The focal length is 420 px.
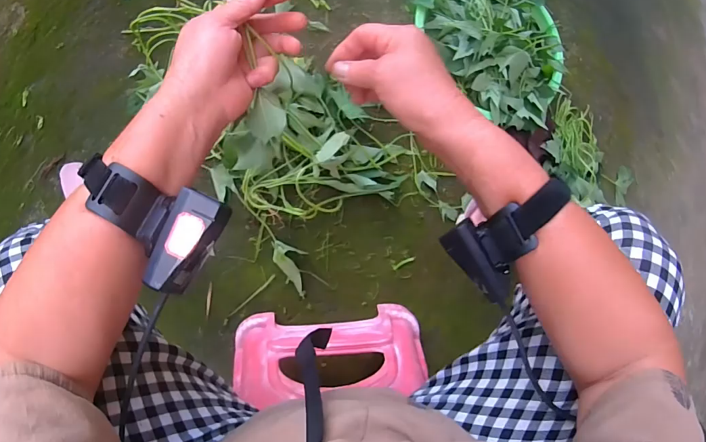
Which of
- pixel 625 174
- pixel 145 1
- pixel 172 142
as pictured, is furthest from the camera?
pixel 625 174

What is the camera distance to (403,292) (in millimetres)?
791

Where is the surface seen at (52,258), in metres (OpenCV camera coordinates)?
(-0.183, 0.019, 0.208)

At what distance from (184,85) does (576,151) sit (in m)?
0.749

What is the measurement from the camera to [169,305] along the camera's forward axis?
76.2cm

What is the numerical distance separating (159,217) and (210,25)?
145mm

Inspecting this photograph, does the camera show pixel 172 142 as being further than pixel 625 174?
No

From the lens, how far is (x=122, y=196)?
0.230 metres

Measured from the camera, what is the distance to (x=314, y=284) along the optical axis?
771 mm

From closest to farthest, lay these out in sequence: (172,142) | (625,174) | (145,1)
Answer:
1. (172,142)
2. (145,1)
3. (625,174)

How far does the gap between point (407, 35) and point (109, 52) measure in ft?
2.165

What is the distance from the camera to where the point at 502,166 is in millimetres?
271

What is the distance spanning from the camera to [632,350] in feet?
0.785

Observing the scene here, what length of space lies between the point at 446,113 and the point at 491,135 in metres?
0.035

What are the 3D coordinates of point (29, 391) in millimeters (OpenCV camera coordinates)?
(-185, 95, 172)

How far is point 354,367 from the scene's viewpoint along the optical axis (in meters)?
0.797

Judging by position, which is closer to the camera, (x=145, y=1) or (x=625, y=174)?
(x=145, y=1)

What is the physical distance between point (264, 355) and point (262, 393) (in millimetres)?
98

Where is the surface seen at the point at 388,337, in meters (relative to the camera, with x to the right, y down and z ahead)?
(0.062, 0.189, 0.669)

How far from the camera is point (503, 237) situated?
28.7 cm

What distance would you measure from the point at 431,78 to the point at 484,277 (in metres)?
0.156

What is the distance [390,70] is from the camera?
0.290m
